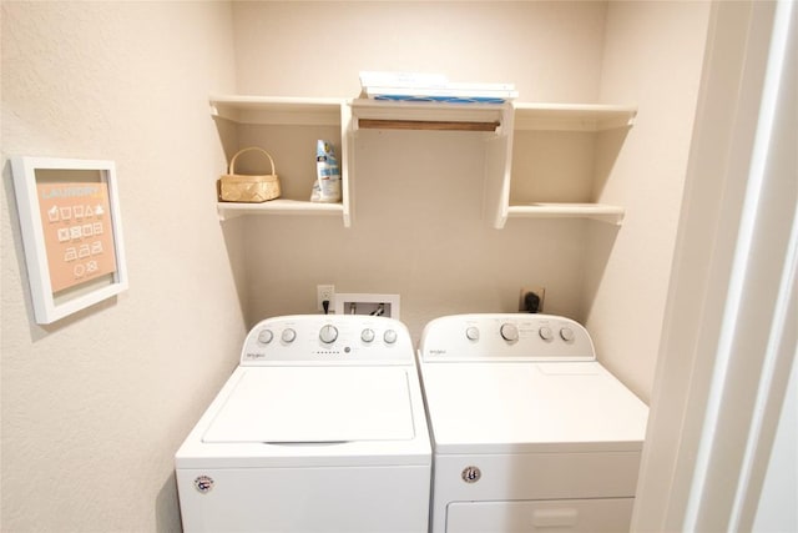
The real-world length of the white painted shelf at (443, 119) comes to approximately 158 cm.
The physical width of the wicker basket comes out to 22 cm.
The picture puts the white painted shelf at (443, 119) at a depth of 197 cm.
